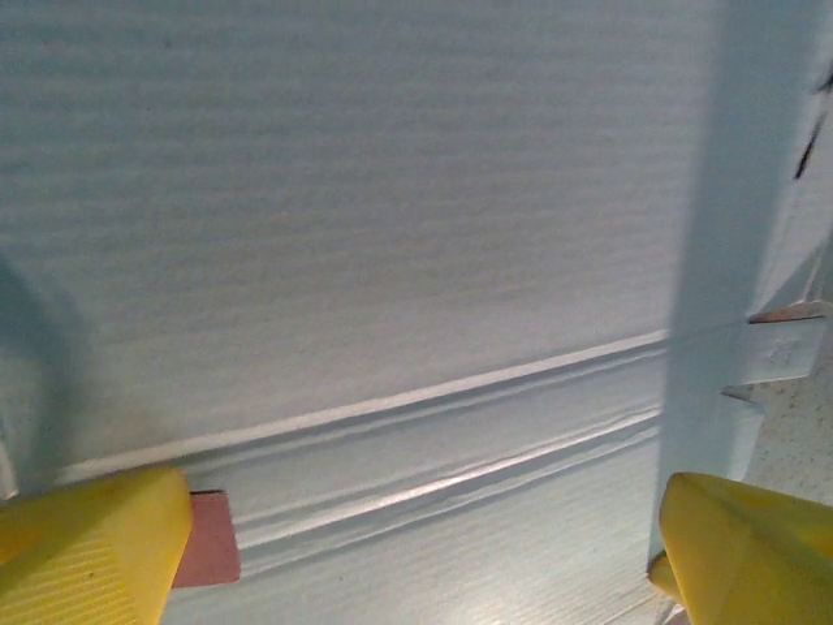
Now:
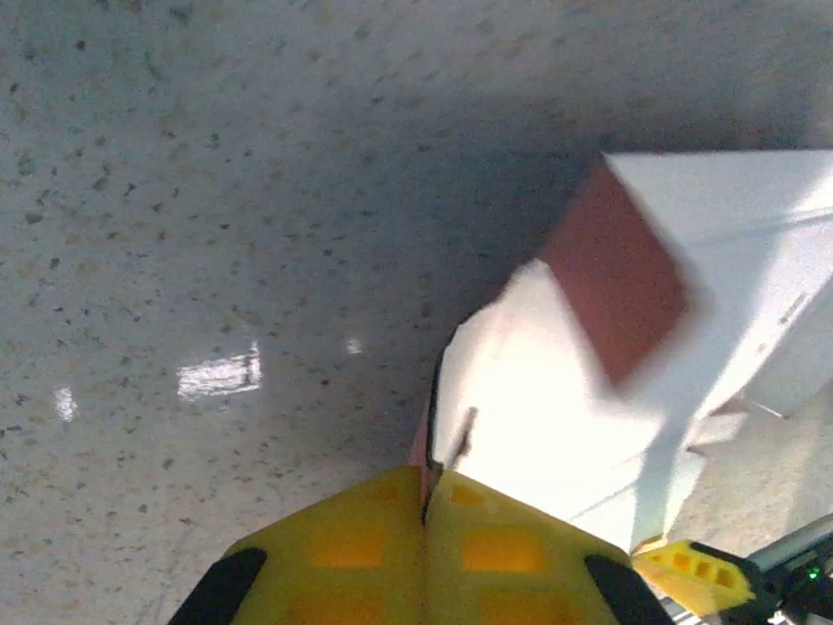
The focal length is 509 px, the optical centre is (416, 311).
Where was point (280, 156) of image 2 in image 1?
out of view
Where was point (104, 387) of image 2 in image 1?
out of view
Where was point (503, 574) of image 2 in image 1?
on the gripper
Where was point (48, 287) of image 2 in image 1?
out of view
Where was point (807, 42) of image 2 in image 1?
out of view
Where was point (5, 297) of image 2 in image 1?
out of view
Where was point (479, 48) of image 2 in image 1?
out of view
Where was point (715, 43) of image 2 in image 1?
out of view
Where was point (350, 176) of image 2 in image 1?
out of view
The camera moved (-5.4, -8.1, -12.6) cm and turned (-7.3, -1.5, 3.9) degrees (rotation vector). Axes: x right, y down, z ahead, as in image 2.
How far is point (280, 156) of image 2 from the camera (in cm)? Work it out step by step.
In image 1: out of view, so can't triangulate
Estimated depth ≈ 13.1 cm
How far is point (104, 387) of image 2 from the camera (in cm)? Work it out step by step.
In image 1: out of view, so can't triangulate
Estimated depth ≈ 13.8 cm
